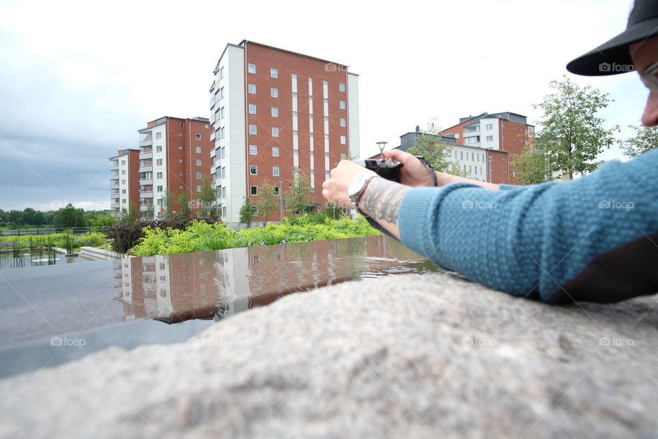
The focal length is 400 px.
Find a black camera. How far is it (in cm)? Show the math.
Pixel: (382, 167)
Edges: (354, 160), (399, 172)
Size in pixels = sqrt((399 - 354)**2 + (172 - 160)**2) = 47 px
Actual size ~ 9.0 cm
Depth = focal length * actual size / size in pixels = 400 * 9.0 / 47 = 76.6 cm
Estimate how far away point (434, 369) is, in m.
0.411
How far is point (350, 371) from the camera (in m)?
0.406
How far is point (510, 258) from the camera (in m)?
0.509
